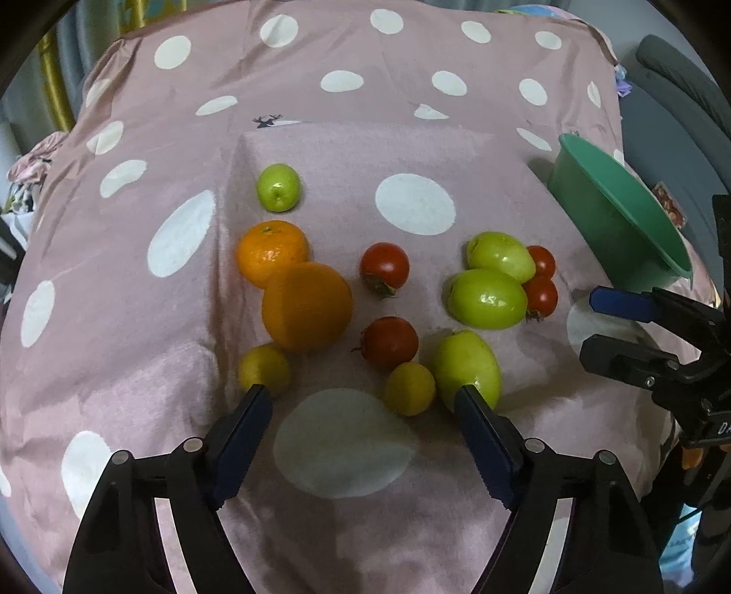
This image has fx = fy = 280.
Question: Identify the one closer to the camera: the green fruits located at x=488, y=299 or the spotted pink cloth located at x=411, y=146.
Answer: The green fruits is nearer.

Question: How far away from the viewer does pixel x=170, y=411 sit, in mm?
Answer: The camera is 107 mm from pixel x=170, y=411.

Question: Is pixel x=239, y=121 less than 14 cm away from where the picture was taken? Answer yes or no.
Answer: no

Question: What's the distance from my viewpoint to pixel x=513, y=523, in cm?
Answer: That's 4.3 cm.

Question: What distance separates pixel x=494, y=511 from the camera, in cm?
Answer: 9.5 cm or so.

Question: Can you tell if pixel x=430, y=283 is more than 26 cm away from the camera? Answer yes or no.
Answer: no

